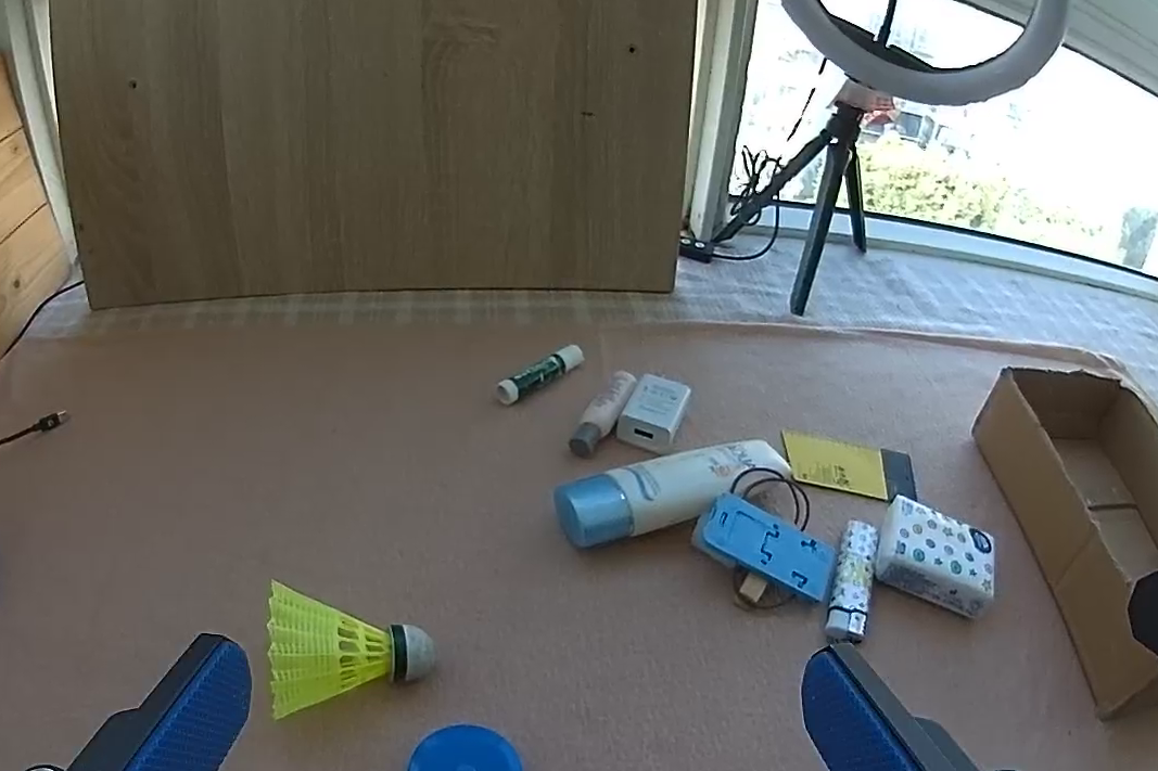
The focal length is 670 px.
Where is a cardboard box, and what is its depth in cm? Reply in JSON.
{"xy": [1094, 475], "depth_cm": 40.5}
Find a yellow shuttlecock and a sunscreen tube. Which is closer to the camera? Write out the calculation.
Yellow shuttlecock: at (321, 652), depth ≈ 27.2 cm
Sunscreen tube: at (653, 495), depth ≈ 35.8 cm
Depths: 27.2 < 35.8
Closer to the camera: yellow shuttlecock
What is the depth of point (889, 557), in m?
0.333
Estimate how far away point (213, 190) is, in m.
0.494
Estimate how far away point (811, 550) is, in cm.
34.9
